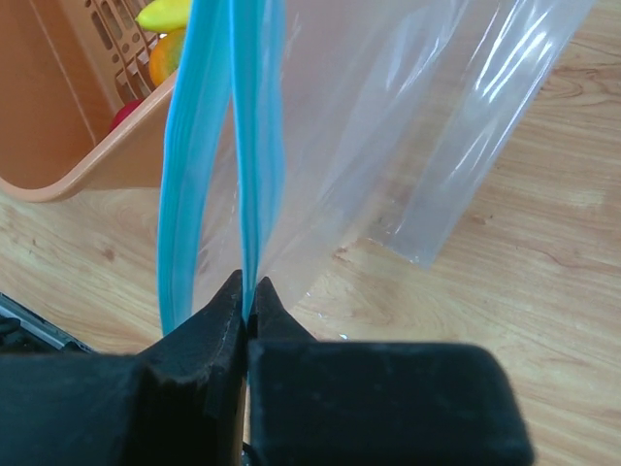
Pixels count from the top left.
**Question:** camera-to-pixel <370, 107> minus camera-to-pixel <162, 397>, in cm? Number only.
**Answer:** 28.6

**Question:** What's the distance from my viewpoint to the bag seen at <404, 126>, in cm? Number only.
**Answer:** 33.2

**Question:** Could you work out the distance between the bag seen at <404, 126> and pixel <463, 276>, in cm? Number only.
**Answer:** 12.3

